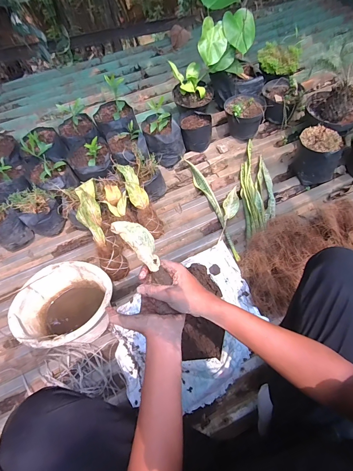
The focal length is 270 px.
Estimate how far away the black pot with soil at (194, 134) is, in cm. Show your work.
Opposite edges: (195, 111), (195, 152)
True span ≈ 17.9 cm
Span in the image = 152 - 111 = 41 px
Depth = focal length × true span / span in the image = 270 × 17.9 / 41 = 117.9 cm
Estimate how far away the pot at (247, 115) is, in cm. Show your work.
Opposite edges: (243, 94), (243, 141)
True span ≈ 20.6 cm
Span in the image = 141 - 94 = 47 px
Depth = focal length × true span / span in the image = 270 × 20.6 / 47 = 118.3 cm
